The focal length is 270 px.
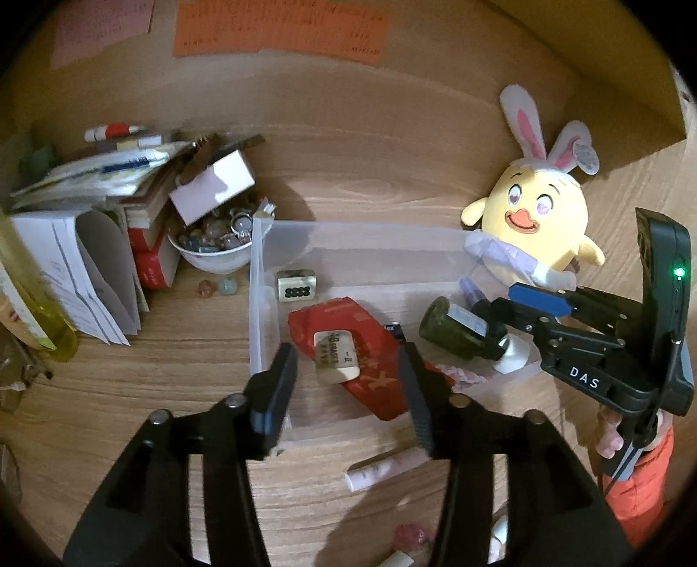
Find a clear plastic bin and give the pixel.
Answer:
(261, 314)

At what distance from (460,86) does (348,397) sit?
346mm

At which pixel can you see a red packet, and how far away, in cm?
[370, 353], 16.8 cm

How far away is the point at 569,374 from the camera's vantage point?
10.2 cm

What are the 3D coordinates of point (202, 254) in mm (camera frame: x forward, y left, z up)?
(197, 120, 23)

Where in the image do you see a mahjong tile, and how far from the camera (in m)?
(296,283), 0.230 m

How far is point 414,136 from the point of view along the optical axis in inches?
10.89

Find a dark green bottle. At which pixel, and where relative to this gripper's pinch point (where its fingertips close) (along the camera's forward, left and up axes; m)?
(453,327), offset (0.077, -0.087, -0.003)

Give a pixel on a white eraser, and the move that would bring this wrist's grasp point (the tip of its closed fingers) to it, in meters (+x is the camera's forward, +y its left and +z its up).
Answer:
(335,355), offset (0.015, 0.007, -0.006)

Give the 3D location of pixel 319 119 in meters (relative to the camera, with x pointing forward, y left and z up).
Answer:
(0.239, 0.030, 0.168)

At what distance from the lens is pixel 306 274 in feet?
0.773

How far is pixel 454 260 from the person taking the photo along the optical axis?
0.288 m

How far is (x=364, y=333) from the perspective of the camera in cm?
18.5

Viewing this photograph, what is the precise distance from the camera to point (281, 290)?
0.230 metres

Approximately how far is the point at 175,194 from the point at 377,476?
0.857 feet

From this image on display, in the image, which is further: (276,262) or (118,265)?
(276,262)

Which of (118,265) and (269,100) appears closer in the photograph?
(118,265)

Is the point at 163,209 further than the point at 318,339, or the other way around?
the point at 163,209

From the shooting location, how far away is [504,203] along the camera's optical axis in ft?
0.961

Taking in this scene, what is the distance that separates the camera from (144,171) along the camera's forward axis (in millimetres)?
127

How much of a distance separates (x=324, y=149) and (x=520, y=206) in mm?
242

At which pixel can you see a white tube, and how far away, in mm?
[384, 469], 146 mm

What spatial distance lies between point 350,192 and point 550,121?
1.138 feet
